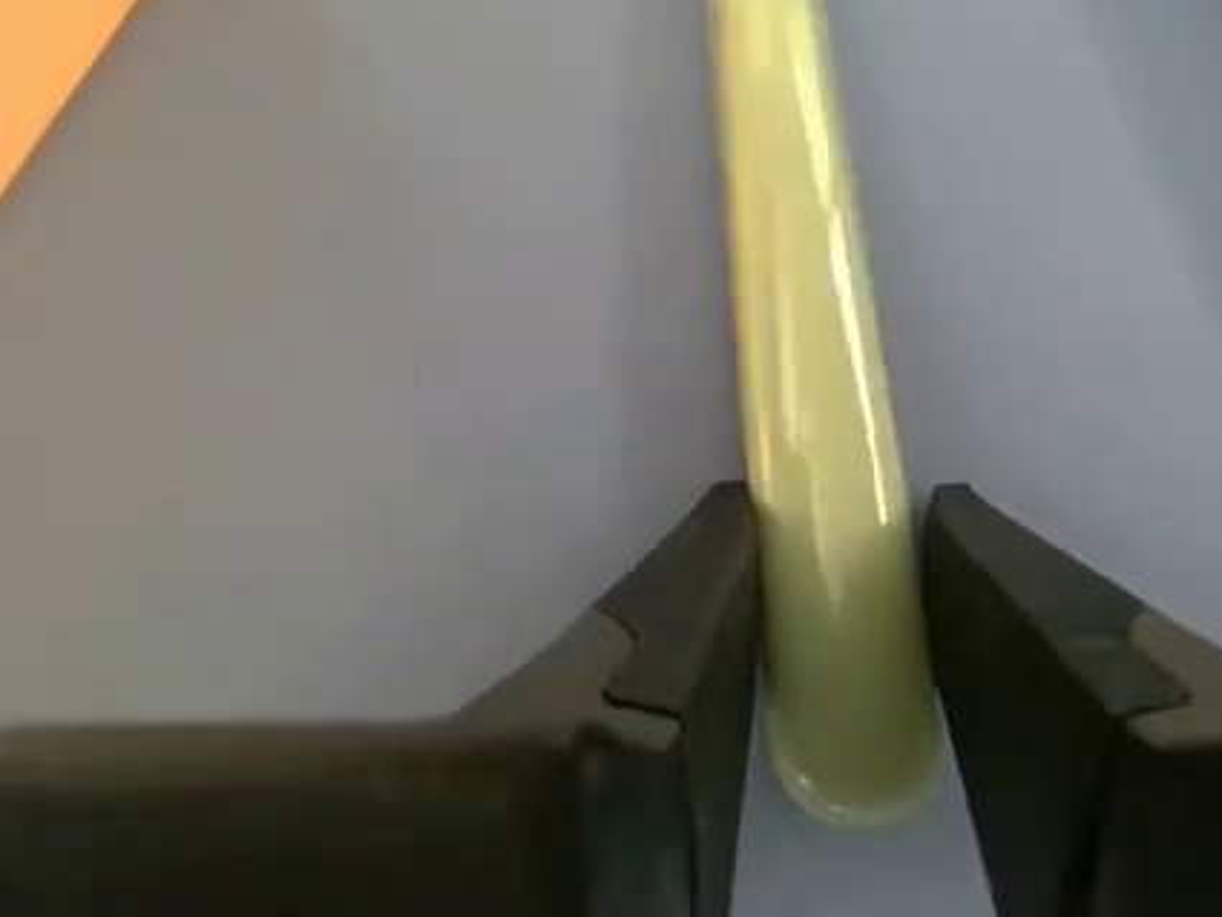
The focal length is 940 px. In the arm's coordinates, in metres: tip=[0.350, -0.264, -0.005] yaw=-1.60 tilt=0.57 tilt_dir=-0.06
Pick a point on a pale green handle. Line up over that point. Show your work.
Pale green handle: at (855, 731)
Where the gripper would land: (820, 553)
Error right in the picture ≈ 0.002 m
Error up in the picture ≈ -0.018 m
Picture right, in the arm's axes = (cos(yaw), sin(yaw)) = (cos(-1.60), sin(-1.60)) = (-0.029, -1.000)
Picture up, in the arm's axes = (-sin(yaw), cos(yaw)) = (1.000, -0.029)
Move = error right · picture right + error up · picture up = 0.002 · (-0.029, -1.000) + (-0.018) · (1.000, -0.029) = (-0.018, -0.001) m
Target = tip + move = (0.350, -0.264) + (-0.018, -0.001) = (0.332, -0.265) m
Distance to move = √((-0.018)² + (-0.001)²) = 0.018 m
Already lined up (within 0.02 m)? 0.018 < 0.02, so yes
